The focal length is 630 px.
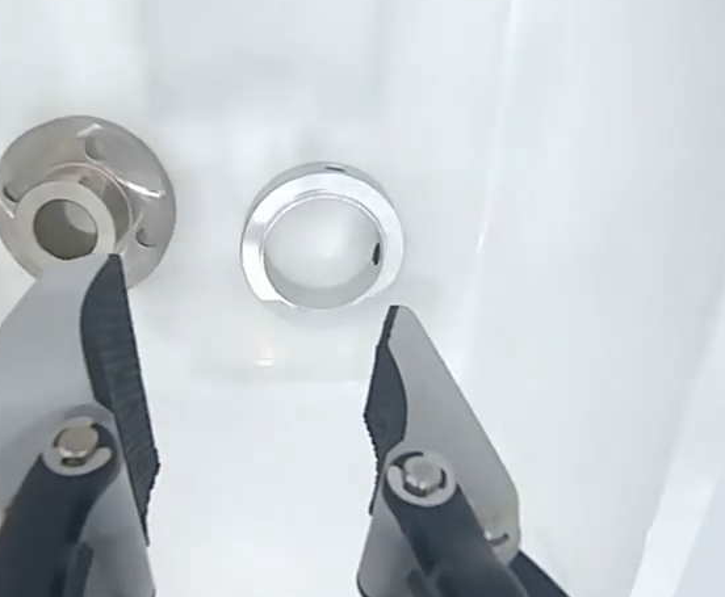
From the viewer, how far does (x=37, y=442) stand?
85 mm

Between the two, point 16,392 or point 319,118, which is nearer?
point 16,392

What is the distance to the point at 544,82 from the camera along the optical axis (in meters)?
0.192

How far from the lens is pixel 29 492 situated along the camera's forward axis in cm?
7.5

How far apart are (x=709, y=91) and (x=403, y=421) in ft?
0.514

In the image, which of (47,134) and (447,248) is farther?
(447,248)

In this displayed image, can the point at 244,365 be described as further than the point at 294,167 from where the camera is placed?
Yes

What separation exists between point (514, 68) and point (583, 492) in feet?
0.550

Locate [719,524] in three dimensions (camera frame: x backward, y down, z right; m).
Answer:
(-1.212, 0.409, 0.641)

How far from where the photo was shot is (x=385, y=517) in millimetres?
87

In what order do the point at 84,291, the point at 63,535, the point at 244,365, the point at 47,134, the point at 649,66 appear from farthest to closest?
1. the point at 244,365
2. the point at 649,66
3. the point at 47,134
4. the point at 84,291
5. the point at 63,535

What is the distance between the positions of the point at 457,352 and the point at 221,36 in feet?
0.421

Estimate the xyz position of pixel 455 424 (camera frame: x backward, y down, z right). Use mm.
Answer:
(-103, 20, 15)

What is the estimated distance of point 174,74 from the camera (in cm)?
17.6

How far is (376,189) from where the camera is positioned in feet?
0.616

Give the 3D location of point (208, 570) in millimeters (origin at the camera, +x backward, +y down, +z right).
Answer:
(-258, 117, -65)

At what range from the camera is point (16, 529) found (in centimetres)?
7.1

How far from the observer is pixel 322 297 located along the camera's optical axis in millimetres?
203

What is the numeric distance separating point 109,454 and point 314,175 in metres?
0.118

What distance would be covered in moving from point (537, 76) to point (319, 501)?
0.554ft

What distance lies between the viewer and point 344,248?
204mm

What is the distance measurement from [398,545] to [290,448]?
0.156m

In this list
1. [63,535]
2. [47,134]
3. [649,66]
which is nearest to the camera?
[63,535]
